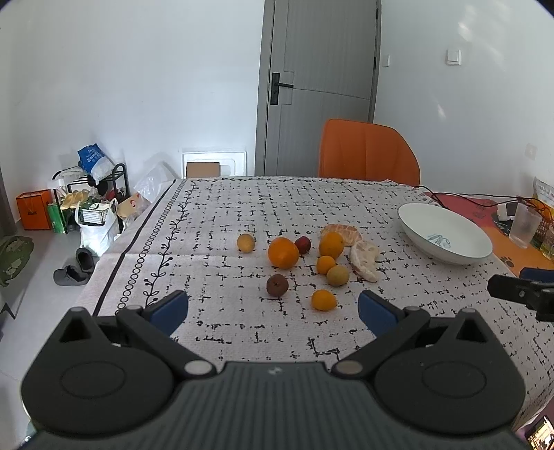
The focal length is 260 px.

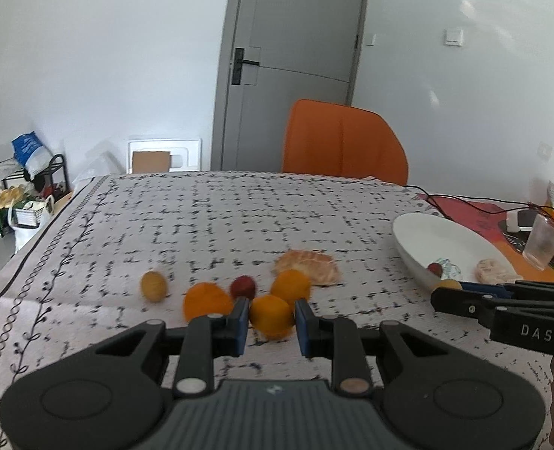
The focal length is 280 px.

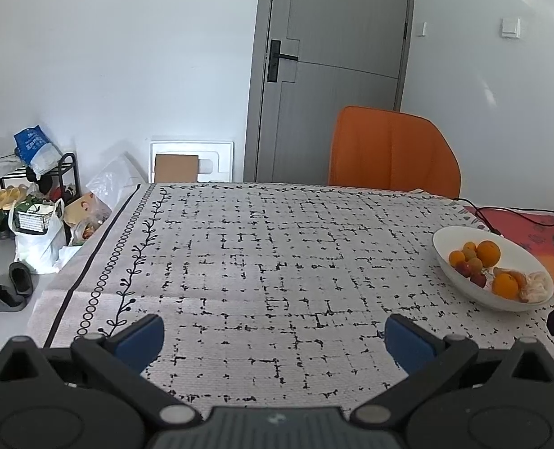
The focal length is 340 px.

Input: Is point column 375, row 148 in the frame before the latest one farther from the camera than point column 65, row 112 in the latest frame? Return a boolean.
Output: False
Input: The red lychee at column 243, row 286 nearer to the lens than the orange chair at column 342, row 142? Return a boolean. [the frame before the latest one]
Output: True
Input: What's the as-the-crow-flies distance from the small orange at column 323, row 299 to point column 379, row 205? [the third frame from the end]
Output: 35.9 centimeters.
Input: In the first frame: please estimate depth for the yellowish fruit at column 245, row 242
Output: 35.9 centimeters.
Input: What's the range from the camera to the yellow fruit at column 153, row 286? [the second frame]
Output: 22.1 centimeters.
